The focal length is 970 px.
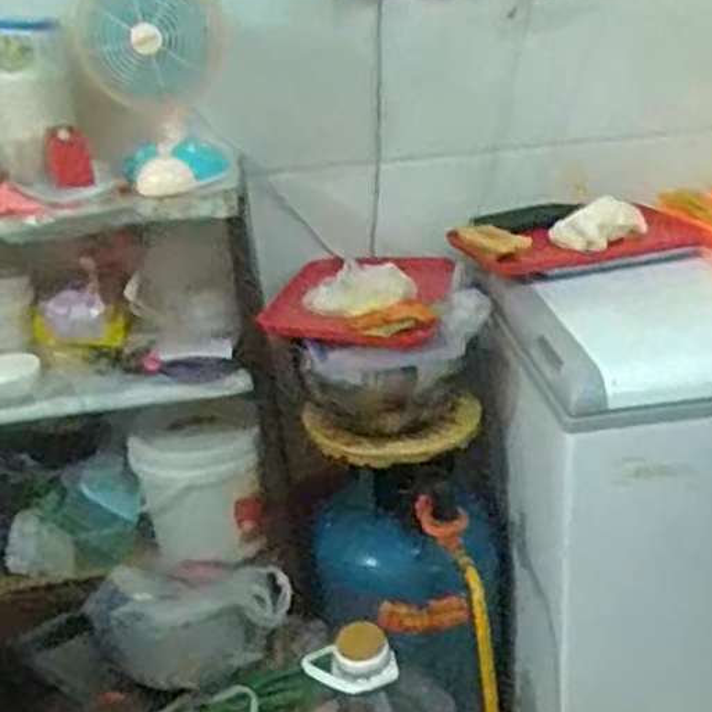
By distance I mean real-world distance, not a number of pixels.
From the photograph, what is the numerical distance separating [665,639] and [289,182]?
0.904 metres

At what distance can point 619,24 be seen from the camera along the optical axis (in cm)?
158.3

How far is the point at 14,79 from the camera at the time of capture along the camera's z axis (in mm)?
1366

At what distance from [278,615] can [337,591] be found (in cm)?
11.8

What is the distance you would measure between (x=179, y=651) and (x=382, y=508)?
0.369 metres

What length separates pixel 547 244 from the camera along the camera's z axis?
1.503 m

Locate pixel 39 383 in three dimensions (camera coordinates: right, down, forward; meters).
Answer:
(-0.468, 0.041, 1.441)

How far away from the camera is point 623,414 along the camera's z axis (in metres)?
1.167

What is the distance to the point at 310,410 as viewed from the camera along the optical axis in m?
1.439

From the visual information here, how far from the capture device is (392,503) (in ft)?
4.871

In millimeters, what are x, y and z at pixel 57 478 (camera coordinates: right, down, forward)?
(-483, 198, 1577)

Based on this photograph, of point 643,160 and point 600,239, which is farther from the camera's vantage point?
point 643,160

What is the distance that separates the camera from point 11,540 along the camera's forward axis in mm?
1644

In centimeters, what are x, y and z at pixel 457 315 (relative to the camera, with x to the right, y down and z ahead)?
(15.1, -6.0, 144.0)

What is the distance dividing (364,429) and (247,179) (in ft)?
1.461

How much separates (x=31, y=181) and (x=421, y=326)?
604 millimetres

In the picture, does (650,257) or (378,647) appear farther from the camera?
(650,257)

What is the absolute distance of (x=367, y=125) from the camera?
5.198 ft

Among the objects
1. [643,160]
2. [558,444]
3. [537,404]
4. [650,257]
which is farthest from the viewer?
[643,160]

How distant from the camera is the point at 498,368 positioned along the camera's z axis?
4.876 feet

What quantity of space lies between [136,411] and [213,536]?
1.131ft

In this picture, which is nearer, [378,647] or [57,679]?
[378,647]

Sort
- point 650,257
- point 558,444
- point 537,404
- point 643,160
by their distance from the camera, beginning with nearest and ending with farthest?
point 558,444
point 537,404
point 650,257
point 643,160
